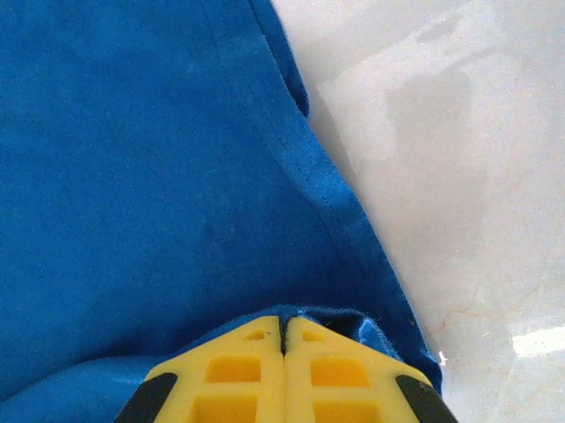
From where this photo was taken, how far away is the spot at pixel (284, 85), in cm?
The camera is 13 centimeters from the spot at pixel (284, 85).
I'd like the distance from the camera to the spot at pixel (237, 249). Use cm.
Roughly 17 centimeters.
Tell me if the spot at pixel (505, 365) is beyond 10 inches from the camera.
no
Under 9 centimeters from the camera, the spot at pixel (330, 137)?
no
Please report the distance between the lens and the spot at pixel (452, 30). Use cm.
Close to 11 centimeters.
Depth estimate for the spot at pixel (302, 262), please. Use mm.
About 155 millimeters.
